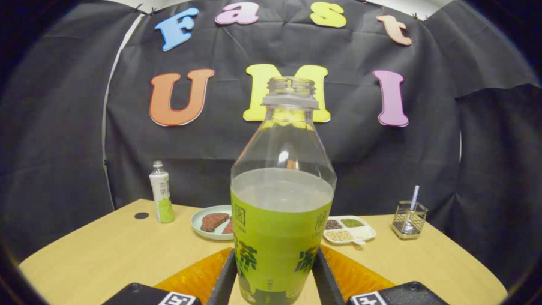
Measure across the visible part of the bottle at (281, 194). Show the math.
Physical size: about 5.5 cm
Opposite edges: (231, 194), (333, 194)
Apparent size = 333 - 231 = 102 px
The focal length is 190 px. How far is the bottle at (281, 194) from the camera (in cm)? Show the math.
Depth = focal length * physical size / apparent size = 190 * 5.5 / 102 = 10.2 cm
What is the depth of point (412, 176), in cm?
72.8
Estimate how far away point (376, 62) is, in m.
0.636
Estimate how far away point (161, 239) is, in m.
0.413
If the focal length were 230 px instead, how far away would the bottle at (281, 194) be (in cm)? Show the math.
Depth = focal length * physical size / apparent size = 230 * 5.5 / 102 = 12.4 cm
